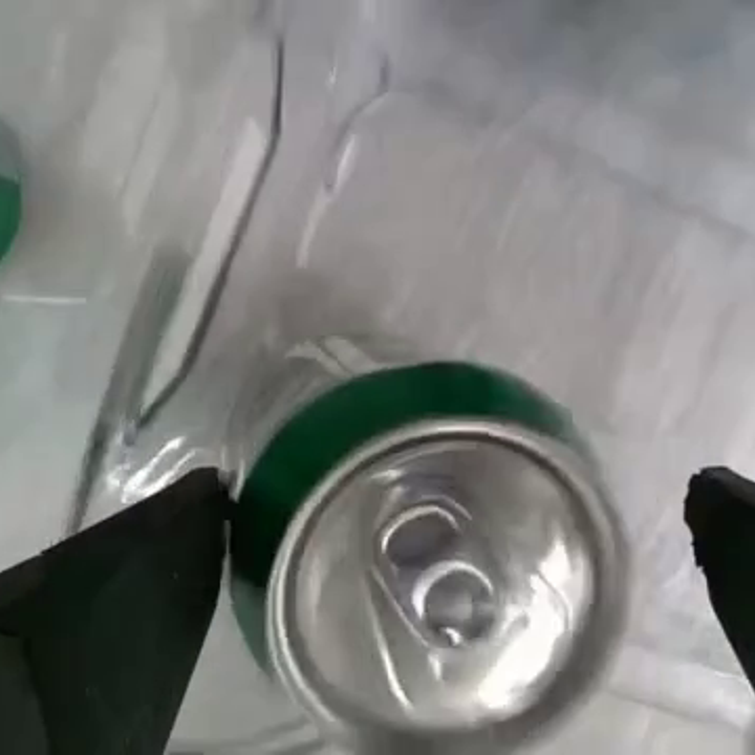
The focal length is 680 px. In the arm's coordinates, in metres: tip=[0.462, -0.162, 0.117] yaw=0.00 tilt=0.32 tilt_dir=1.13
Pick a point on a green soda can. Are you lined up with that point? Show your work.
Green soda can: pixel (430, 554)
Where the gripper would land: (459, 493)
Offset right in the image: about -0.004 m
Offset up in the image: about -0.010 m
Image right, in the arm's axes = (cos(yaw), sin(yaw)) = (cos(0.00), sin(0.00)) = (1.000, 0.000)
Image up, in the arm's axes = (-sin(yaw), cos(yaw)) = (0.000, 1.000)
Move = offset right * image right + offset up * image up = -0.004 * (1.000, 0.000) + (-0.010) * (0.000, 1.000) = (-0.004, -0.010) m
Goal = tip + move = (0.462, -0.162) + (-0.004, -0.010) = (0.458, -0.172) m
Length of the move = sqrt((-0.004)^2 + (-0.010)^2) = 0.011 m
Lined up (within 0.02 m)? 0.011 < 0.02, so yes
